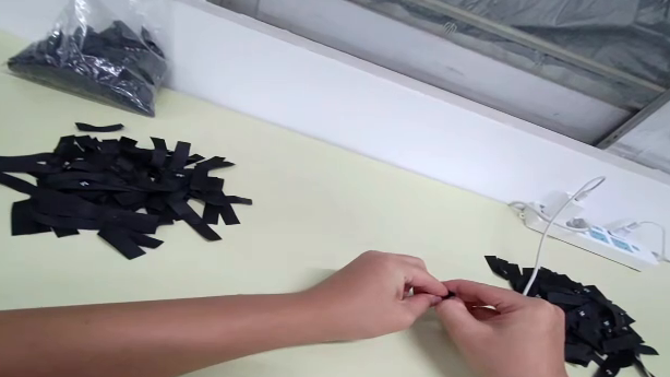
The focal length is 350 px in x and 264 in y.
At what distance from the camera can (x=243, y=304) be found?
196 mm

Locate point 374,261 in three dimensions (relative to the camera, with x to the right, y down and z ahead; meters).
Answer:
(0.030, 0.074, 0.256)

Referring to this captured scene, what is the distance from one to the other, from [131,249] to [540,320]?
32.4 centimetres

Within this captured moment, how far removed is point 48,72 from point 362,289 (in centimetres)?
51.3

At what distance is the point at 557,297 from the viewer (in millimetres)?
348

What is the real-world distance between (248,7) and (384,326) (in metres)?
0.65

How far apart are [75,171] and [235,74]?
30.4 cm

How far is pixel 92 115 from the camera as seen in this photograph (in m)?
0.46

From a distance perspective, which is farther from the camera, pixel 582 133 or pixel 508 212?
pixel 582 133

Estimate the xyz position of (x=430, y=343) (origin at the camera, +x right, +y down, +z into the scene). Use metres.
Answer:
(0.085, 0.180, 0.278)

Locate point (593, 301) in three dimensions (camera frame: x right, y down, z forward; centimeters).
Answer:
(28.0, 16.0, 34.7)

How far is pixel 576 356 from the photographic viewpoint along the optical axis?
31.9 centimetres

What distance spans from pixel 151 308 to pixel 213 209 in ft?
0.65

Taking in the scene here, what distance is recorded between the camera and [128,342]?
15.8 cm

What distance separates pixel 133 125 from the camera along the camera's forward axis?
46.6cm

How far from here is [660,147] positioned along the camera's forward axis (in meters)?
0.57

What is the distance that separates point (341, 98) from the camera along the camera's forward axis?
1.821 ft

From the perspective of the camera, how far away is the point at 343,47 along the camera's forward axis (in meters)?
0.63

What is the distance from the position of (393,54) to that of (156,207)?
490 millimetres
